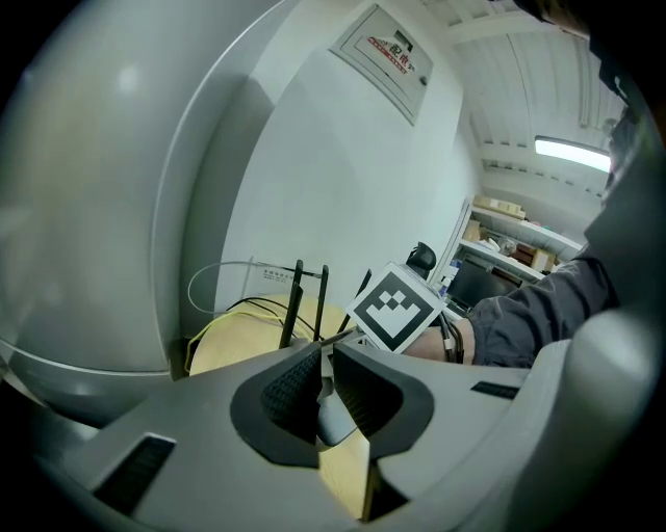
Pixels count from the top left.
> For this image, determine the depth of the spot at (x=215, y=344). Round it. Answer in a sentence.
In this image, the depth of the spot at (x=215, y=344) is roughly 25 cm.
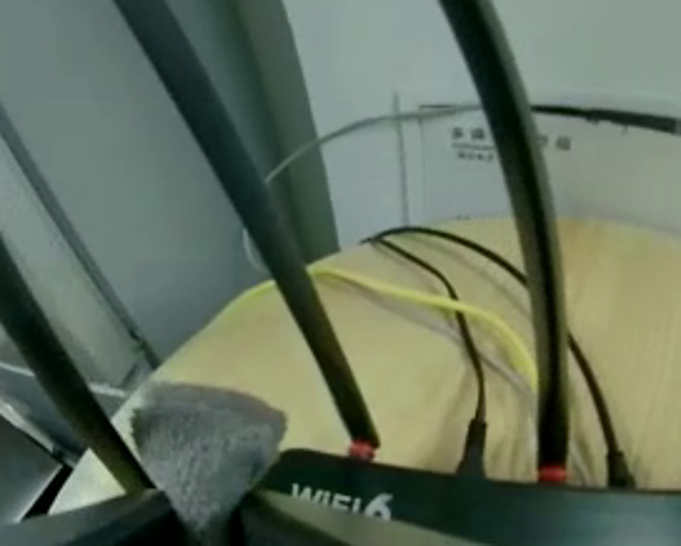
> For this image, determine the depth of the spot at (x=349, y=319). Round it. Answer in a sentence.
In this image, the depth of the spot at (x=349, y=319) is roughly 28 cm.
